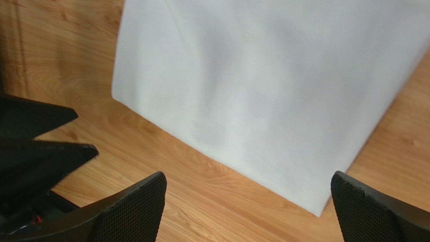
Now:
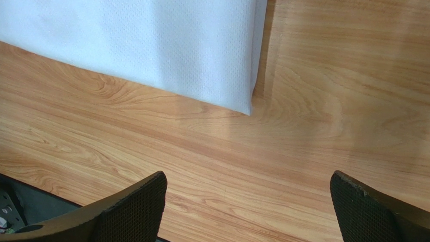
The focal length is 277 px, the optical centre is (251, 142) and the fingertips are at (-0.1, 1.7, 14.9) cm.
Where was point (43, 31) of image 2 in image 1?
[193, 131]
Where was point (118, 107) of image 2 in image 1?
[214, 186]
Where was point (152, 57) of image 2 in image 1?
[267, 169]
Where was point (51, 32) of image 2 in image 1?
[199, 134]
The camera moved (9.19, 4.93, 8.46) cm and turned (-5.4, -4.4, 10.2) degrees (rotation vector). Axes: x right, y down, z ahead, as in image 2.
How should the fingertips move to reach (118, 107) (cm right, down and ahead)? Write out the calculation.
Match in image 1: (214, 186)
Lens distortion: small
With the camera's turn undone = (214, 186) rotated by (5.4, 4.4, -10.2) degrees = (242, 163)
Disparity in x = 242 - 118 = 124 px
Pixels from centre = 242 - 251 = -9 px
Depth = (focal length * move right - pixels from centre * move ahead) / disparity = (277 * 9.19 - (-9) * 8.46) / 124 = (2545.63 - (-76.14)) / 124 = 2621.77 / 124 = 21.1 cm
Right of the camera = (x - centre x) * depth / focal length = (118 - 251) * 21.1 / 277 = -10.1 cm
Down from the camera = (y - centre y) * depth / focal length = (107 - 142) * 21.1 / 277 = -2.7 cm
From the fingertips = (right, down, depth) - fingertips = (-10.1, -2.7, 21.1) - (-0.1, 1.7, 14.9) = (-10.0, -4.4, 6.2) cm
Would closing now pinch that exact spot? no
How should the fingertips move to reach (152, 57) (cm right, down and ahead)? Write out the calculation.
Match in image 1: (267, 169)
Lens distortion: small
With the camera's turn undone = (267, 169) rotated by (5.4, 4.4, -10.2) degrees = (291, 138)
Disparity in x = 291 - 152 = 139 px
Pixels from centre = 291 - 251 = 40 px
Depth = (focal length * move right - pixels from centre * move ahead) / disparity = (277 * 9.19 - 40 * 8.46) / 139 = (2545.63 - 338.4) / 139 = 2207.23 / 139 = 15.9 cm
Right of the camera = (x - centre x) * depth / focal length = (152 - 251) * 15.9 / 277 = -5.7 cm
Down from the camera = (y - centre y) * depth / focal length = (57 - 142) * 15.9 / 277 = -4.9 cm
From the fingertips = (right, down, depth) - fingertips = (-5.7, -4.9, 15.9) - (-0.1, 1.7, 14.9) = (-5.6, -6.6, 1.0) cm
Would closing now pinch that exact spot? no
